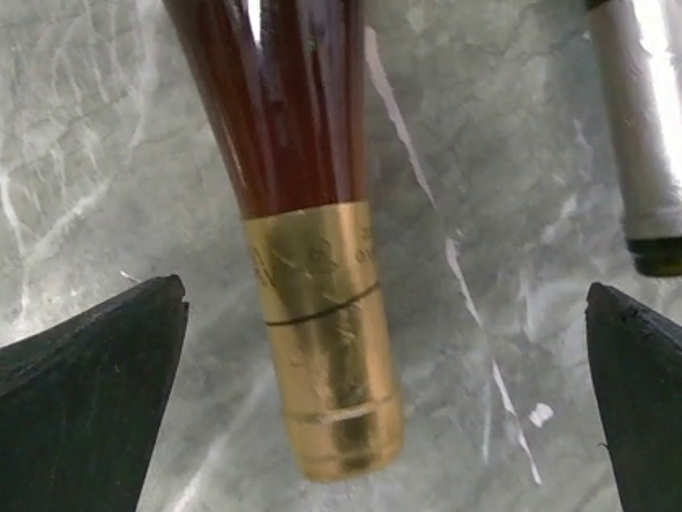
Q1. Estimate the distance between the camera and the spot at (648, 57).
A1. Estimated at 15.4 centimetres.

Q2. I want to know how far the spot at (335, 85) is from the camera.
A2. It's roughly 15.4 centimetres from the lens.

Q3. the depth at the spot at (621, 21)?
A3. Looks like 15.6 centimetres.

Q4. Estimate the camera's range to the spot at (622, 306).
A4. It's 12.2 centimetres away.

